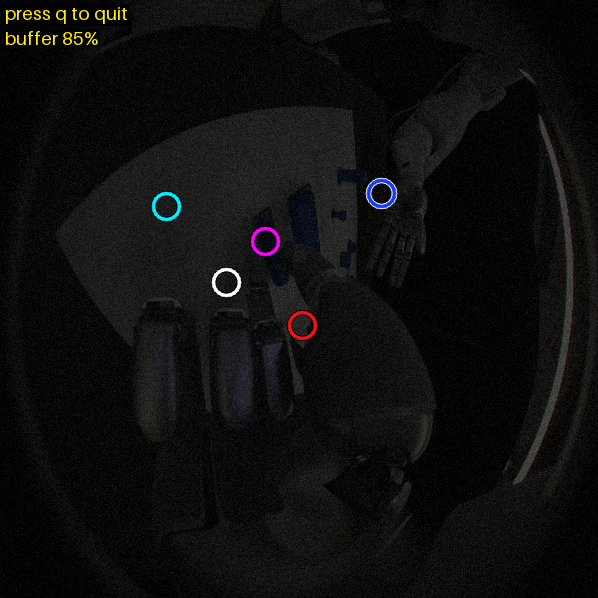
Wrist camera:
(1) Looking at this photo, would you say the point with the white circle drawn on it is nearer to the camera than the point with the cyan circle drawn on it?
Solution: No.
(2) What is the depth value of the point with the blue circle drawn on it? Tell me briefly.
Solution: Close to 50.5 cm.
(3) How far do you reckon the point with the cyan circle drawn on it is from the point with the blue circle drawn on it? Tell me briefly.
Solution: Estimated: 62.9 cm.
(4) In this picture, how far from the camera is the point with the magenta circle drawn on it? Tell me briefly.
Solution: About 13.5 cm from the camera.
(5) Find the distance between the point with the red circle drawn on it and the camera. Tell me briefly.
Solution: Roughly 23.0 cm from the viewpoint.
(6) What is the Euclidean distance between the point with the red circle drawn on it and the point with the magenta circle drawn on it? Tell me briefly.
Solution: About 12.2 cm apart.
